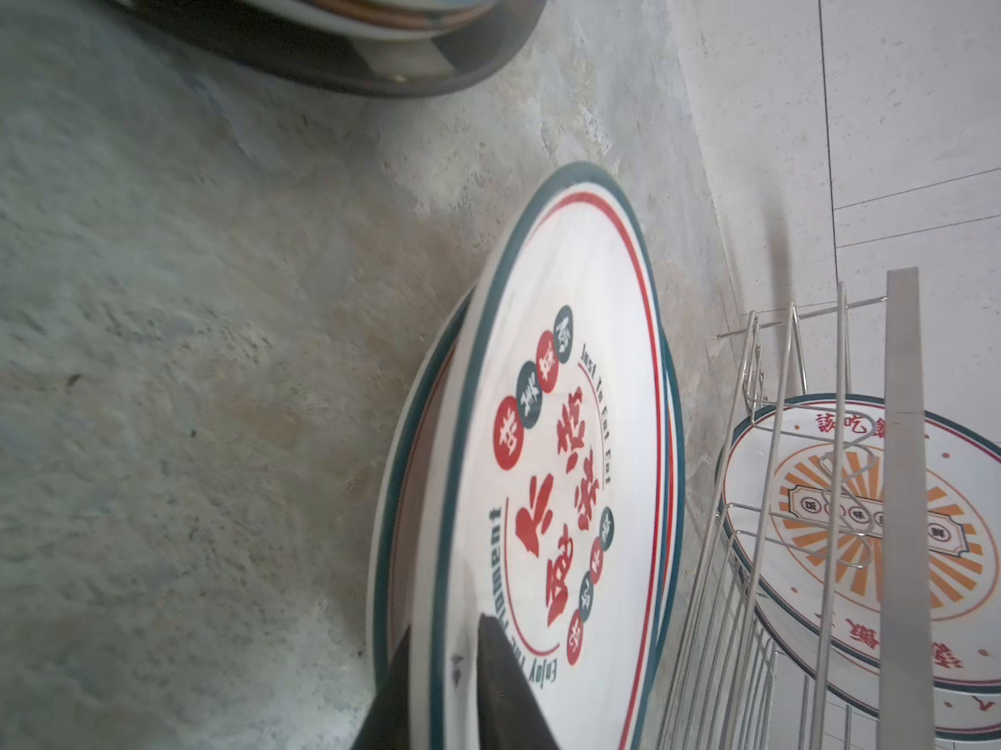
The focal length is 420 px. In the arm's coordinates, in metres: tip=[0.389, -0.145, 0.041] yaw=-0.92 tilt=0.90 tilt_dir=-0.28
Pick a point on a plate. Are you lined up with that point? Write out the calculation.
Plate: pixel (543, 553)
Going straight down, the gripper lands at: (367, 598)
Offset right in the image ~ 0.054 m
Offset up in the image ~ 0.004 m
Image right, in the arm's axes = (cos(yaw), sin(yaw)) = (cos(-0.92), sin(-0.92)) = (0.606, -0.796)
Image up, in the arm's axes = (-sin(yaw), cos(yaw)) = (0.796, 0.606)
Move = offset right * image right + offset up * image up = 0.054 * (0.606, -0.796) + 0.004 * (0.796, 0.606) = (0.036, -0.041) m
New position = tip + move = (0.389, -0.145) + (0.036, -0.041) = (0.425, -0.186) m
Length of the move = sqrt(0.036**2 + (-0.041)**2) = 0.055 m
Lined up (within 0.02 m)? 0.055 >= 0.02, so no
